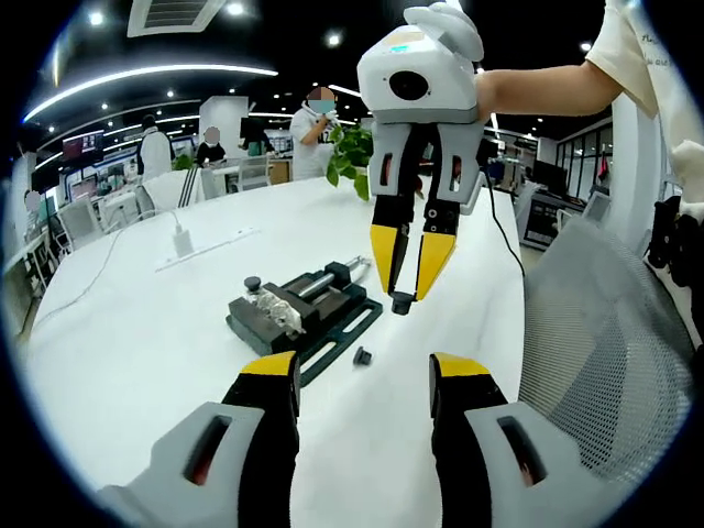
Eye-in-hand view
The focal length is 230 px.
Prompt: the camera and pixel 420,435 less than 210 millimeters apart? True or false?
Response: True

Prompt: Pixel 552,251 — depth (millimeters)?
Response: 309 millimeters

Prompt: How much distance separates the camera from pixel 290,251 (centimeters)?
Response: 44.7 centimeters

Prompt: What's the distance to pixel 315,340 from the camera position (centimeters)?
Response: 22.6 centimeters

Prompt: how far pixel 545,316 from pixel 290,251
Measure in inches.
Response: 18.0 inches

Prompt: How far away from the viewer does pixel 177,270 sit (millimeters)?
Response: 350 millimeters

